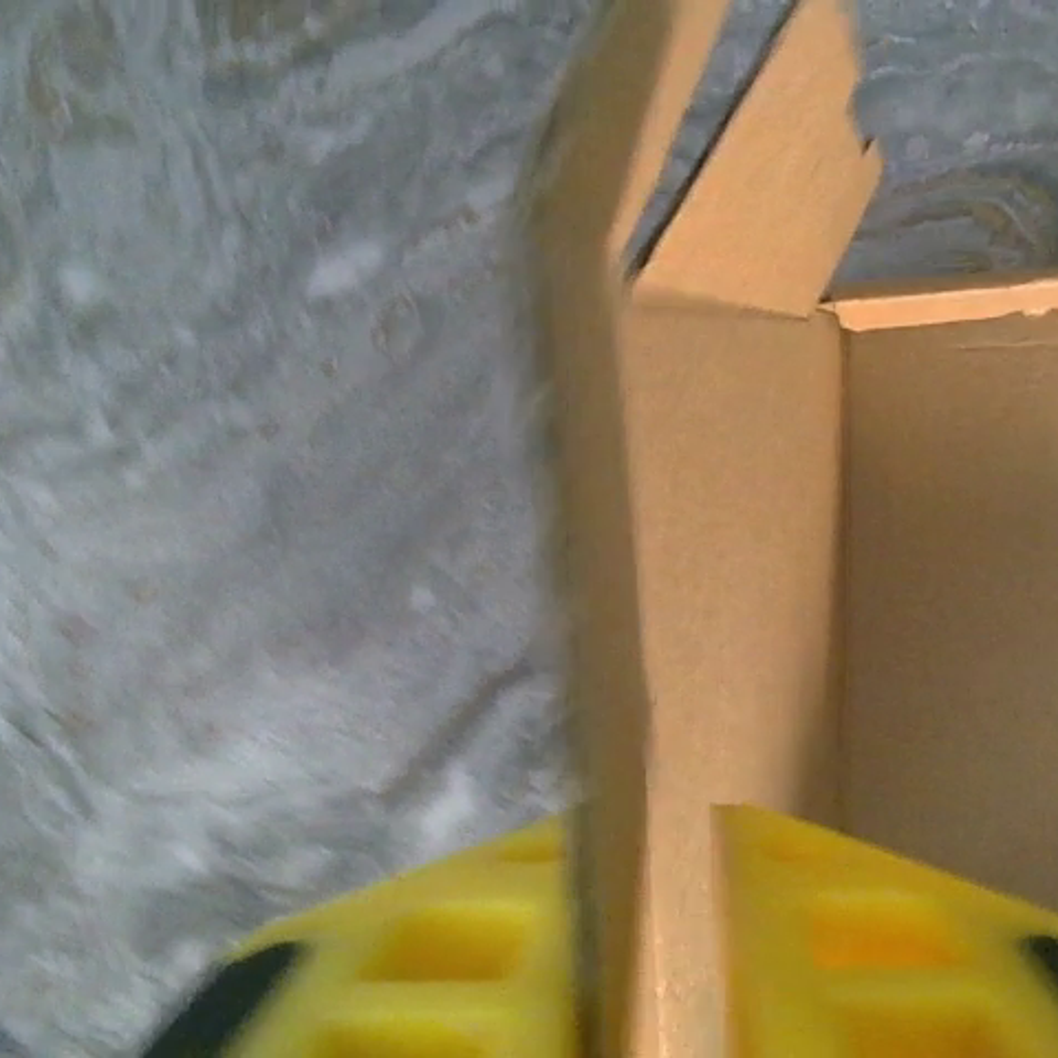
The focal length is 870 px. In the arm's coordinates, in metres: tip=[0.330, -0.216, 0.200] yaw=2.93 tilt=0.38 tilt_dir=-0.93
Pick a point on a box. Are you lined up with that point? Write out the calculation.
Box: at (953, 571)
Spot straight below the gripper: (814, 563)
Error right in the picture ≈ 0.035 m
Error up in the picture ≈ -0.010 m
Picture right, in the arm's axes = (cos(yaw), sin(yaw)) = (cos(2.93), sin(2.93)) = (-0.978, 0.210)
Picture up, in the arm's axes = (-sin(yaw), cos(yaw)) = (-0.210, -0.978)
Move = error right * picture right + error up * picture up = 0.035 * (-0.978, 0.210) + (-0.010) * (-0.210, -0.978) = (-0.032, 0.017) m
Goal = tip + move = (0.330, -0.216) + (-0.032, 0.017) = (0.298, -0.199) m
Length of the move = sqrt((-0.032)^2 + 0.017^2) = 0.036 m
Lined up (within 0.02 m)? 0.036 >= 0.02, so no
